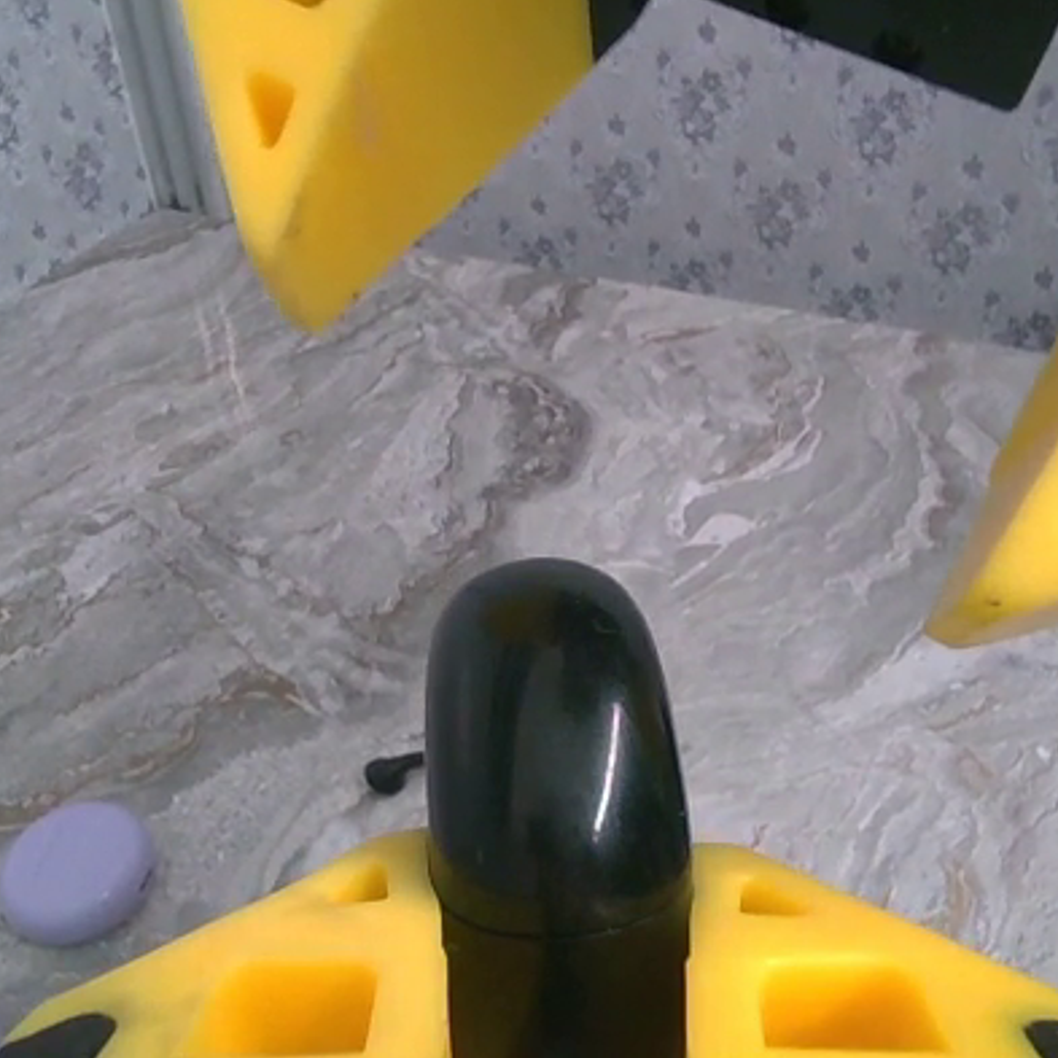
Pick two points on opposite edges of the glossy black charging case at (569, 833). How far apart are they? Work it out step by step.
Actual span ≈ 1.9 cm
Edge pixels: (430, 840), (688, 828)
Span in pixels = √((688 − 430)² + (840 − 828)²) = 258 px
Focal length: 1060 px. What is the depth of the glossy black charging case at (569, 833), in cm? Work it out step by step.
Depth = focal length × actual span / span in pixels = 1060 × 1.9 / 258 = 7.8 cm
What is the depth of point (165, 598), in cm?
47.3
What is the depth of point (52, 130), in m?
0.746
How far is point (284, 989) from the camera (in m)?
0.072
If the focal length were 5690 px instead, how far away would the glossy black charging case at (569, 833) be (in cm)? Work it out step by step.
Depth = focal length × actual span / span in pixels = 5690 × 1.9 / 258 = 41.9 cm
